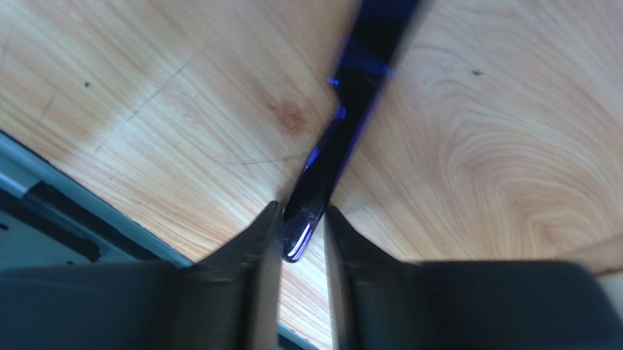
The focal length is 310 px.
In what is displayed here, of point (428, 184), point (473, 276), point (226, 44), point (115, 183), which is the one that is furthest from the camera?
point (115, 183)

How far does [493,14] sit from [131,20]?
119 millimetres

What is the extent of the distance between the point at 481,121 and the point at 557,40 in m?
0.032

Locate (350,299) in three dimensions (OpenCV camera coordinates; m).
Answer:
(0.010, 0.028, 0.070)

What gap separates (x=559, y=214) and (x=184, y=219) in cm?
17.9

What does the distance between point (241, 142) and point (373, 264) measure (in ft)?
0.263

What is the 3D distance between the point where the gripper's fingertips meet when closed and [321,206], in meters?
0.011

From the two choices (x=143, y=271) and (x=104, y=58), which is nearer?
(x=143, y=271)

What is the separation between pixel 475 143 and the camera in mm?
120

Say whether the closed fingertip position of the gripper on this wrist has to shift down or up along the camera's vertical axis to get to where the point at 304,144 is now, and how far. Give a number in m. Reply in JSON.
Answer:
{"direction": "up", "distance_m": 0.029}

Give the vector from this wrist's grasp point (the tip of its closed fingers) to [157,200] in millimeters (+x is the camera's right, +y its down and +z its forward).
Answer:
(-77, -4, 14)

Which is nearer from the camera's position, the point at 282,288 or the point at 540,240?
the point at 540,240

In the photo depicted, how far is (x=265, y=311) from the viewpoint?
0.090m

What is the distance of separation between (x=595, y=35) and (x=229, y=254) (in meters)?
0.126

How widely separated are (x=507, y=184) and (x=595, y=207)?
0.039m

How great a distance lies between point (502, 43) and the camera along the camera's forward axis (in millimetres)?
98

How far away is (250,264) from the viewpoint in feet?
0.259

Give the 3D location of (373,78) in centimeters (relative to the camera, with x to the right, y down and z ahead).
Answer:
(2.3, -3.3, 10.9)

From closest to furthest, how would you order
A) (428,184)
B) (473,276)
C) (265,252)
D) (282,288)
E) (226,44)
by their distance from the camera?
(473,276) → (265,252) → (226,44) → (428,184) → (282,288)

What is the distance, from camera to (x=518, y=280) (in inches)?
1.29

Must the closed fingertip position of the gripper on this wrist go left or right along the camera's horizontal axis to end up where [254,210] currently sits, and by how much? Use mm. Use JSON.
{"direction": "left", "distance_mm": 26}

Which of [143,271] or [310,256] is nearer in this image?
[143,271]

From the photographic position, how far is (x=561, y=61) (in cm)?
9.9

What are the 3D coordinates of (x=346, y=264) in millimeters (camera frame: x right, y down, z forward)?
(10, 23, 80)

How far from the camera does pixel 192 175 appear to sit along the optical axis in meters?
0.150

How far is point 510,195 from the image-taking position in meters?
0.132

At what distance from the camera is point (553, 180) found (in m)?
0.125
